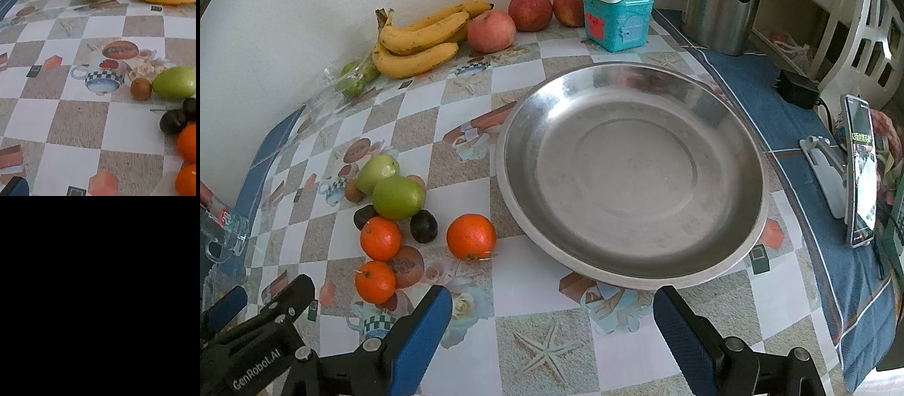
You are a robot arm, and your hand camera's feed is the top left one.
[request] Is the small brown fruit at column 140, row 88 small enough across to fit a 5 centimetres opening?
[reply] Yes.
